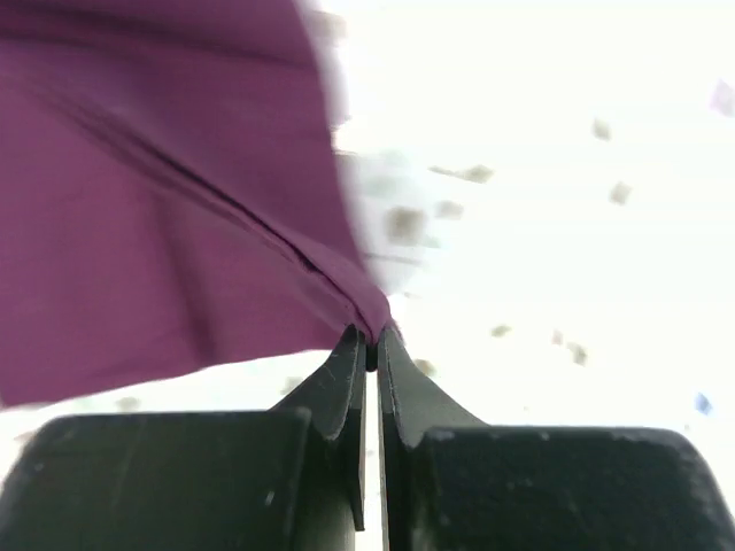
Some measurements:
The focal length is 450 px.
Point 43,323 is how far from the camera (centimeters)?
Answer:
Approximately 28.9cm.
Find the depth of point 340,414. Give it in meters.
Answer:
Approximately 0.077m.
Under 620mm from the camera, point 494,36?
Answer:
Yes.
